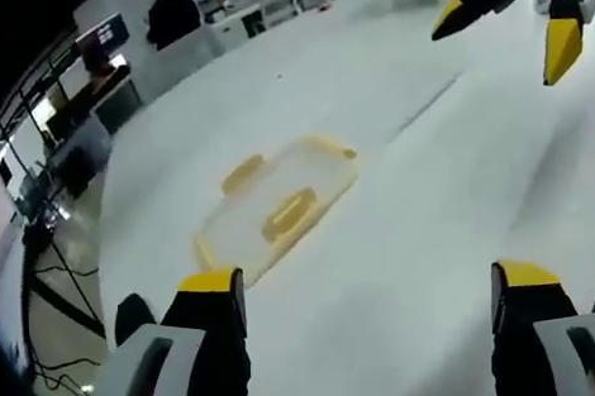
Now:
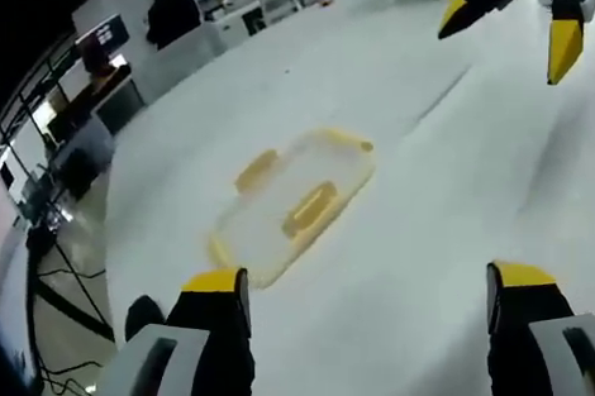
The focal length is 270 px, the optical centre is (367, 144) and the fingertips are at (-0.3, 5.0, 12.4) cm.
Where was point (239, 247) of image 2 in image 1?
[222, 248]
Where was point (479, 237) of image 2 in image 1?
[470, 244]
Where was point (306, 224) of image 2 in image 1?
[286, 228]
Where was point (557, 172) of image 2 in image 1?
[553, 185]
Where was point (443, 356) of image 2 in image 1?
[440, 362]
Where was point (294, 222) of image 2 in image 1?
[273, 226]
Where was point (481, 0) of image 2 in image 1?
[478, 2]
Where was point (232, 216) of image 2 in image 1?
[217, 218]
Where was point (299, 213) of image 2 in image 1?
[278, 217]
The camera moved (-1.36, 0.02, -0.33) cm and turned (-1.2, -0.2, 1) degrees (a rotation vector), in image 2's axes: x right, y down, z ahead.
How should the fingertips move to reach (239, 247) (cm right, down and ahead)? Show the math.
Match in image 1: (222, 248)
Lens distortion: too large to triangulate
Depth ≈ 23.7 cm
Right of the camera ≈ -13.0 cm
Down from the camera ≈ 10.4 cm
From the fingertips = (right, down, depth) - fingertips = (-13.0, 10.4, 23.7) - (-0.3, 5.0, 12.4) = (-12.7, 5.4, 11.3) cm
Between the fingers? no
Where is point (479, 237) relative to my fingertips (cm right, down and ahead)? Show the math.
Match in image 1: (470, 244)
Lens distortion: too large to triangulate
Depth ≈ 19.1 cm
Right of the camera ≈ 8.8 cm
Down from the camera ≈ 7.3 cm
From the fingertips = (right, down, depth) - fingertips = (8.8, 7.3, 19.1) - (-0.3, 5.0, 12.4) = (9.1, 2.3, 6.7) cm
Between the fingers? no
